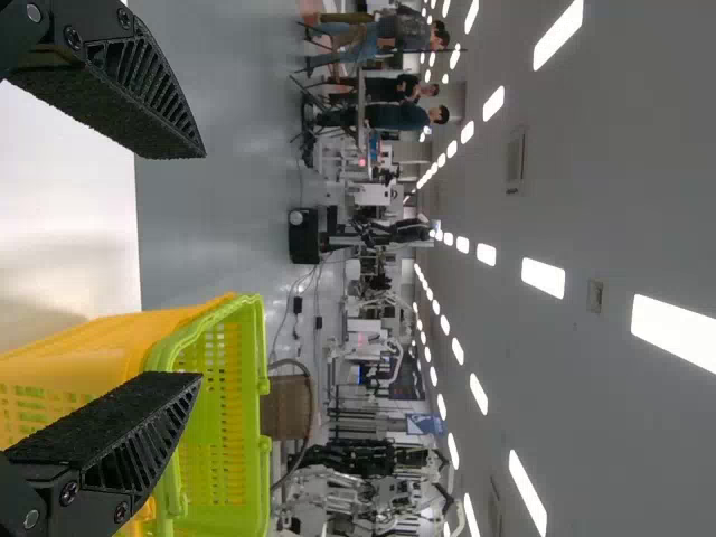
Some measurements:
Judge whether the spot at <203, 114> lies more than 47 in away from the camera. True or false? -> true
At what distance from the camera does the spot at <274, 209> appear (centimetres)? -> 411.9 cm
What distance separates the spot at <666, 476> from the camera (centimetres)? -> 255.5 cm
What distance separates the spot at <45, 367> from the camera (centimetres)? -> 37.2 cm
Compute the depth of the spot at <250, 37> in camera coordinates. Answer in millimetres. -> 3389 mm
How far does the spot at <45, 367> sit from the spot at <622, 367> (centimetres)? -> 345.7 cm
